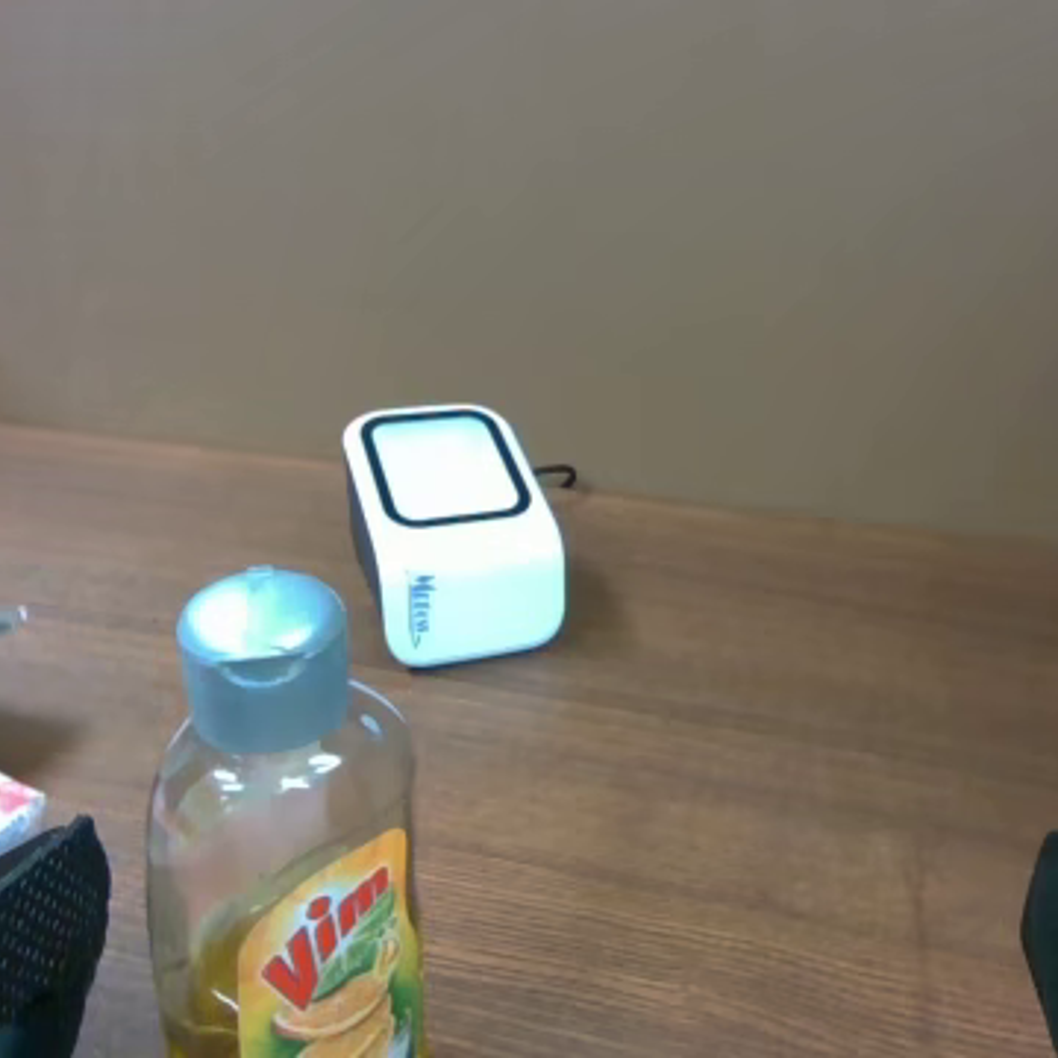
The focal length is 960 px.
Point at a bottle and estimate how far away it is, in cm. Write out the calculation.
Location: (277, 836)
Opposite edges: (150, 820), (411, 809)
Size in the image = sqrt((411 - 150)^2 + (820 - 809)^2) = 261 px
True size ≈ 5.4 cm
Distance from the camera = focal length * true size / size in the image = 960 * 5.4 / 261 = 19.9 cm
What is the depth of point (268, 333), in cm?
63.9
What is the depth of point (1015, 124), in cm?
50.2
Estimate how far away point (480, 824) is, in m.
0.361
